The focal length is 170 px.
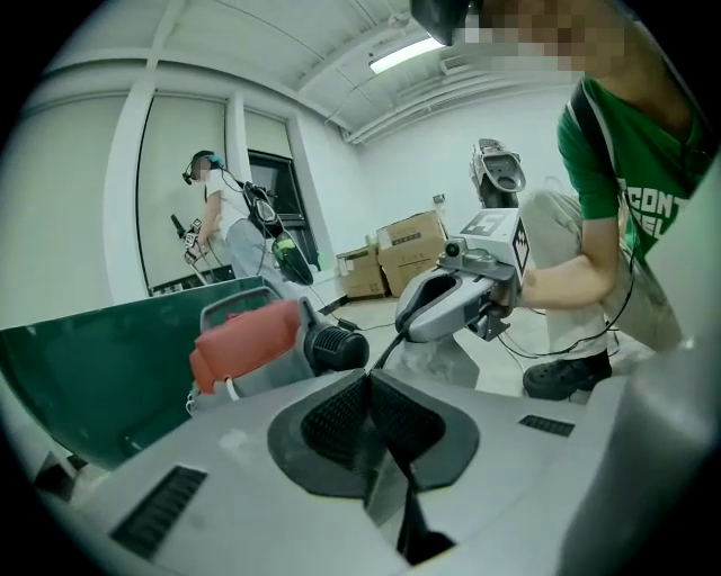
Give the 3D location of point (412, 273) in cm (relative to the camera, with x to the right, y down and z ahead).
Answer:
(41.0, -11.1, 141.1)

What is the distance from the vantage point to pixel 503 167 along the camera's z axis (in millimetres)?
1060

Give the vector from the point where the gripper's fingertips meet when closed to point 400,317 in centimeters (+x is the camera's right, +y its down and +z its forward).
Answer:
(2.8, -2.2, 5.6)

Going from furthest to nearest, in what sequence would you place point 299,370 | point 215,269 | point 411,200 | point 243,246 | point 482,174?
point 411,200
point 482,174
point 215,269
point 243,246
point 299,370

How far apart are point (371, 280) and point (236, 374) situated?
4.958ft

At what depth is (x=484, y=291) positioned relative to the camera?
0.148 meters

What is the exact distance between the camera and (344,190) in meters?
2.156

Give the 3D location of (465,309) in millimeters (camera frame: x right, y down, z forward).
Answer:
(97, 22, 149)

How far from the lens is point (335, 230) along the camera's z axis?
190.1 cm

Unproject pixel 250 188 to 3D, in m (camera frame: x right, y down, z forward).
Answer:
(-0.711, -0.618, 0.859)

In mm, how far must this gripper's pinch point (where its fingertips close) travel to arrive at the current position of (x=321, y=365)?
118

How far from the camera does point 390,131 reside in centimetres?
227.7

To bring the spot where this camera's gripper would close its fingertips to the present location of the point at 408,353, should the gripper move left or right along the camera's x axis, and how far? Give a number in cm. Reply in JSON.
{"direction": "right", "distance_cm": 3.4}

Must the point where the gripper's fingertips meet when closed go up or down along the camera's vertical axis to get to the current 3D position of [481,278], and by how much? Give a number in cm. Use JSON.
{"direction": "up", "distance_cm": 6.3}

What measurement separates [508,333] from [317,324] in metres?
0.830

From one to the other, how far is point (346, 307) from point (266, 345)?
152.0 centimetres

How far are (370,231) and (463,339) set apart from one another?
2.197m

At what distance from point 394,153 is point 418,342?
10.839 feet

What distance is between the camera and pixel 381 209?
283.2 cm

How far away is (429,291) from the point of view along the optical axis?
202 millimetres

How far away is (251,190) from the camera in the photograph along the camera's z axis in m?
0.858

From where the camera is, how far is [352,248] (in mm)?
2126

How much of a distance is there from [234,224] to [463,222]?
282.4 centimetres

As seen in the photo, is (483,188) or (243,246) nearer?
(243,246)

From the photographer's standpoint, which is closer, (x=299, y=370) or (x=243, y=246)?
(x=299, y=370)

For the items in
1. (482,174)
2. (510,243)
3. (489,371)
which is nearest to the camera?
(510,243)

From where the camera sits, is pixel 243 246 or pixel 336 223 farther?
pixel 336 223
